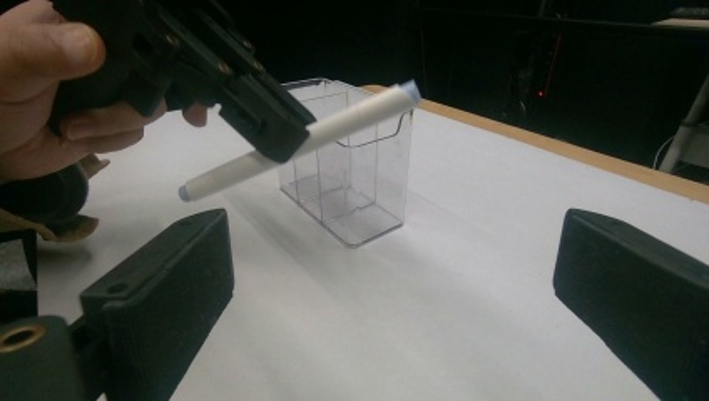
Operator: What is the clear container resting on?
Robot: The clear container is on the white-topped table.
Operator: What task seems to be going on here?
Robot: A hand-held gripper seems to be moving a marker to or from a clear container.
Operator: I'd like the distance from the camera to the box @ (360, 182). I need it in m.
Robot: ~0.262 m
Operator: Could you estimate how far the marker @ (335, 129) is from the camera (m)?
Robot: ~0.185 m
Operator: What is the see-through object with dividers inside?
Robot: A clear plastic organizer box
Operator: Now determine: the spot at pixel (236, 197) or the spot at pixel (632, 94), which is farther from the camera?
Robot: the spot at pixel (632, 94)
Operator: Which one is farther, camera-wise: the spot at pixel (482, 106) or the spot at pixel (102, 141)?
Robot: the spot at pixel (482, 106)
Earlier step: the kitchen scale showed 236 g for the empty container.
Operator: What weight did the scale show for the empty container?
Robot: The scale showed 236 g for the empty container.
